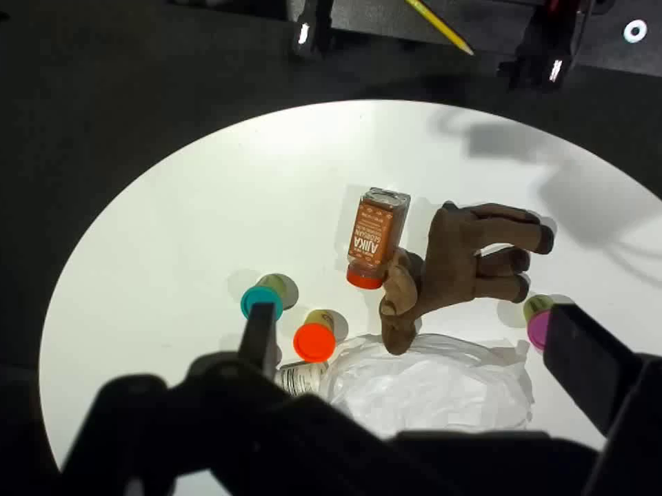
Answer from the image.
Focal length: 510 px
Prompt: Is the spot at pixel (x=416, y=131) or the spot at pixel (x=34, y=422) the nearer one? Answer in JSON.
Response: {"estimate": "spot at pixel (x=416, y=131)"}

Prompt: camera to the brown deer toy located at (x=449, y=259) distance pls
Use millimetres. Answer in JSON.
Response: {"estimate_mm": 550}

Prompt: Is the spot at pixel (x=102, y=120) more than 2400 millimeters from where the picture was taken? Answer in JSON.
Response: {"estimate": false}

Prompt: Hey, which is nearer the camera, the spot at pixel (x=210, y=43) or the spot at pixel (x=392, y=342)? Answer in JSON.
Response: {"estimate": "spot at pixel (x=392, y=342)"}

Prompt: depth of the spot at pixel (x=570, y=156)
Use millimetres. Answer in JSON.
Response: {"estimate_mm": 547}

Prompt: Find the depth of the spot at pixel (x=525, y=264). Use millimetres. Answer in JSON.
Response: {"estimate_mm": 582}

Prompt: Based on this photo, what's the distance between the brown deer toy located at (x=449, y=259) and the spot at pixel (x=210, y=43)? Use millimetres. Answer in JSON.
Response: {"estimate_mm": 1042}

